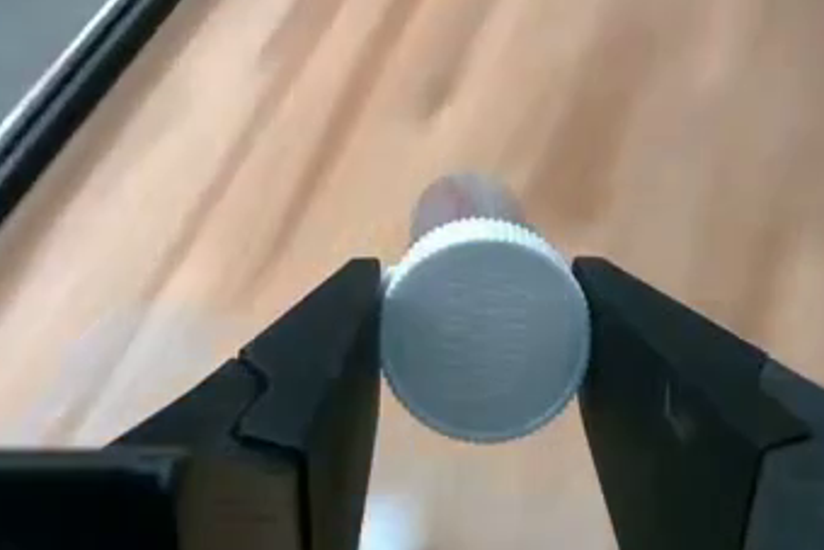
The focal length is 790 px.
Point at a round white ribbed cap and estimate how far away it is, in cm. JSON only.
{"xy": [488, 325], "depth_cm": 9.6}
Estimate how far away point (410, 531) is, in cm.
30.2
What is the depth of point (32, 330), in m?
0.357
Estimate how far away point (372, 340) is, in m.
0.089
